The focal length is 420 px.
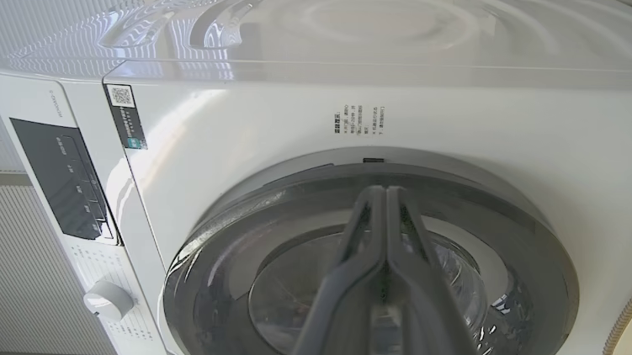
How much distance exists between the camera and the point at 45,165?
433 millimetres

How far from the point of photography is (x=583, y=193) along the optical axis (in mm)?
376

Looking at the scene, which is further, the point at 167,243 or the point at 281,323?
the point at 281,323

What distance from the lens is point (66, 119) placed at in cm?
39.6

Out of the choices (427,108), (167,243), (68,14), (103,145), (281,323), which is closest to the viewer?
(427,108)

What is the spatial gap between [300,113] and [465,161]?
6.24 inches

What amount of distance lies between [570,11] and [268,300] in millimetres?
575

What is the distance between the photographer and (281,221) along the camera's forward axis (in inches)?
15.50

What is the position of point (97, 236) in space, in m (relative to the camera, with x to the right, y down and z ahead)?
(-0.232, 0.062, 0.484)

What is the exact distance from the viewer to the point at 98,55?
1.357 ft

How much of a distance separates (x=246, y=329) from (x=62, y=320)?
1.72 metres

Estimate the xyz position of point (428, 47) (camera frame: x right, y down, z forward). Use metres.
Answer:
(0.120, -0.137, 0.411)

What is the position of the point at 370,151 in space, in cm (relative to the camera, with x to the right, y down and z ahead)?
(5.0, -2.3, 36.6)

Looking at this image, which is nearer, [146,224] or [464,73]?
[464,73]

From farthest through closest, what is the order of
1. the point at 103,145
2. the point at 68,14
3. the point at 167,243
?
the point at 68,14, the point at 167,243, the point at 103,145

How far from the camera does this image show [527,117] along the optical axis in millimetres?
336

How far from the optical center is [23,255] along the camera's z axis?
5.579ft

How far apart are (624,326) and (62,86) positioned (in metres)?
0.63

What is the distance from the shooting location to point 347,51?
40.1 centimetres

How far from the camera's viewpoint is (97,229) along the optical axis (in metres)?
0.48

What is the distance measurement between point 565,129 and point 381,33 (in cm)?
22.4

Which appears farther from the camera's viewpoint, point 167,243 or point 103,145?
point 167,243

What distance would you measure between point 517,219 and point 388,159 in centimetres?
12.6
